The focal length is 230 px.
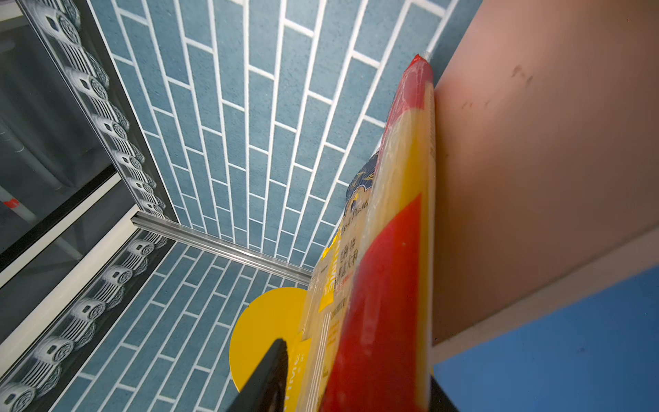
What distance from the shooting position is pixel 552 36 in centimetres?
10.3

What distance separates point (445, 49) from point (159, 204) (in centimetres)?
70.0

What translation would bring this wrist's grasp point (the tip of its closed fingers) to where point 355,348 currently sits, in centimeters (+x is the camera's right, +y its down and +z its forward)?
(0.7, -1.6, -2.9)

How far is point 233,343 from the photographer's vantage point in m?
0.39

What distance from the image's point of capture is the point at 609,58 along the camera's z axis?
75 millimetres

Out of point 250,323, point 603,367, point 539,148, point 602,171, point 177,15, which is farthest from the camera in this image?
point 250,323

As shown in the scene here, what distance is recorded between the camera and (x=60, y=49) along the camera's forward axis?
343mm

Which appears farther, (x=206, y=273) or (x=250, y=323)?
(x=206, y=273)

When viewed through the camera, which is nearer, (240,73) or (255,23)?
(255,23)

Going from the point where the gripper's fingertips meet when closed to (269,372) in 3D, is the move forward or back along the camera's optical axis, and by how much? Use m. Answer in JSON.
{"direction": "back", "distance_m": 0.023}

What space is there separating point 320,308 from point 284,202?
27.5cm

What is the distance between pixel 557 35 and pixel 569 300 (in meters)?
0.10

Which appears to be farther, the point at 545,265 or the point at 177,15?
the point at 177,15

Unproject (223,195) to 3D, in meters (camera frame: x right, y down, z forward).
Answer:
(-0.254, -0.042, 0.528)

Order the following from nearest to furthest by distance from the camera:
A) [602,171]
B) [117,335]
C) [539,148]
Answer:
[602,171] → [539,148] → [117,335]

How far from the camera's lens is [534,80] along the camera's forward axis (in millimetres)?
104

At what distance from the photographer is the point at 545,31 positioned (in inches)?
4.26

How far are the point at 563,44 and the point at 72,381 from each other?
0.81m

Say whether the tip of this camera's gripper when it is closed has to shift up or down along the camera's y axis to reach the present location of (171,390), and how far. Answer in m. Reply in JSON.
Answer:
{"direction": "down", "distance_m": 0.299}

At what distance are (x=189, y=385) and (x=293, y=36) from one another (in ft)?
2.15

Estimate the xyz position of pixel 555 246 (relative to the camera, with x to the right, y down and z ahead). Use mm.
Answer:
(67, 9, 71)

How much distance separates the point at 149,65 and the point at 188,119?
3.13 inches

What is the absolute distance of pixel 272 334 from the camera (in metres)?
0.42

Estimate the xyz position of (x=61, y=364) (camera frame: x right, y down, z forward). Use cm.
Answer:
(-55.8, 28.0, 47.2)

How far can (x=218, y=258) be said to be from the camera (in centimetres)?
68.0

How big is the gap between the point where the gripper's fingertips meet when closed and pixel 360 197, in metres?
0.16

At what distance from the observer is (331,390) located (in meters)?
0.06
